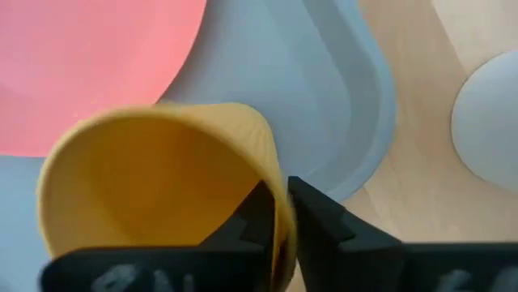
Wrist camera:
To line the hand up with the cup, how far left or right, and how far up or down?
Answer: 0.060 metres to the left; 0.001 metres up.
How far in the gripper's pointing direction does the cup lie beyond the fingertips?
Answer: Approx. 0.016 metres.
